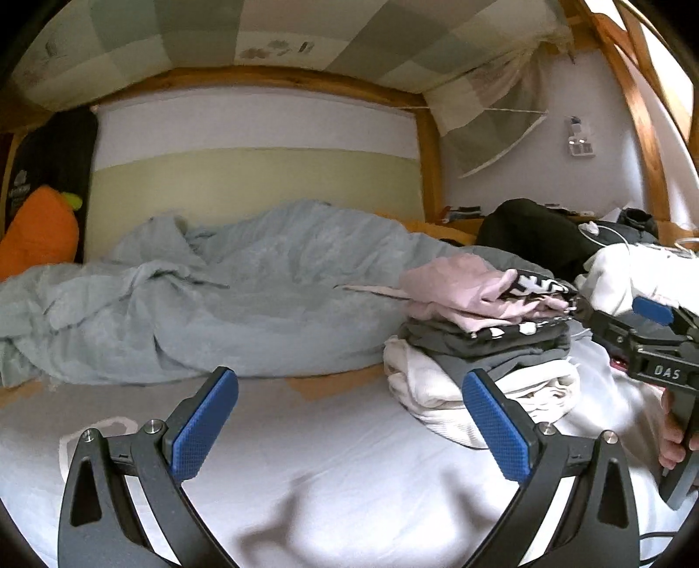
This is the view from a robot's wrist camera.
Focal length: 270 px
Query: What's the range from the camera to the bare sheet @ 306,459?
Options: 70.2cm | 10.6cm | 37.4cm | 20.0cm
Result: 20.0cm
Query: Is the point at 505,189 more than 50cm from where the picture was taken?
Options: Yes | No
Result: Yes
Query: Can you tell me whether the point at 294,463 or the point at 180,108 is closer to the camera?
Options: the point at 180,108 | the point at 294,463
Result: the point at 294,463
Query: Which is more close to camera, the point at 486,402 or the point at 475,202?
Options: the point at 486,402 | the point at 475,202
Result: the point at 486,402
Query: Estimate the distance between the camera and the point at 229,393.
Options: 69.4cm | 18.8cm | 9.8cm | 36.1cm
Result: 9.8cm
